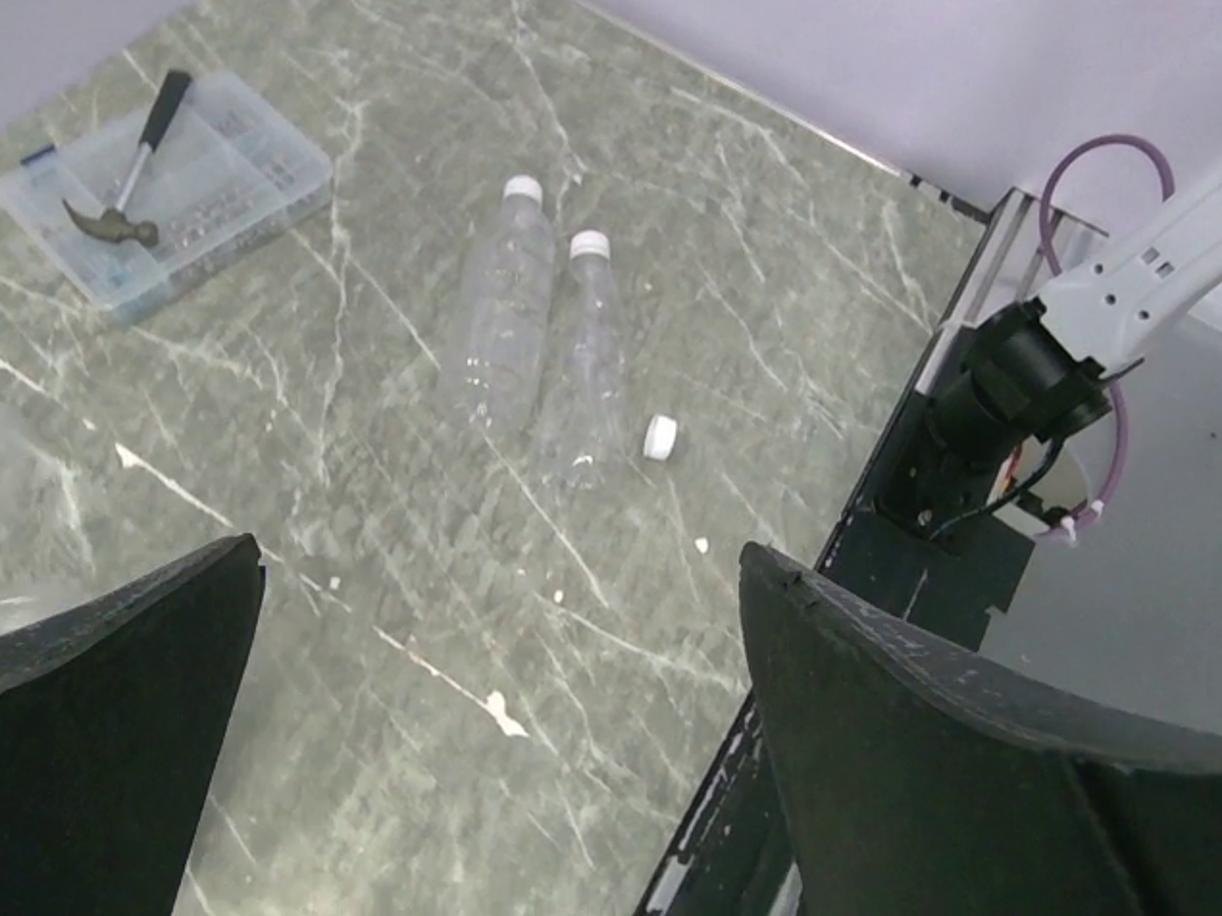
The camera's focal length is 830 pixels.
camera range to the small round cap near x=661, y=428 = 0.574 meters
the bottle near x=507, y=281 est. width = 0.062 meters
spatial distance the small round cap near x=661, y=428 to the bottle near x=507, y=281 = 0.148 meters
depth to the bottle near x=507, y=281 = 0.580 meters
